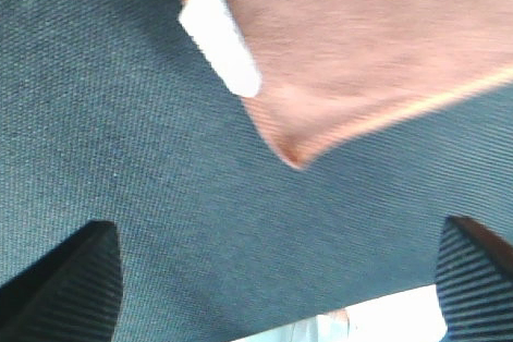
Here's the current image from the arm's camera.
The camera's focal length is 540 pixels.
**What's the gripper-frame vertical offset between the gripper's line and the white tag at <206, 17>? Give it in centimeters.**
3.9 up

**How far should the hand move laterally to line up with the white tag at <206, 17>? Give it in centimeters.**
2.3 left

**How far in front of the end effector tip, along its axis, is the white tag at <206, 17>? Give it in centimeters.**
8.0

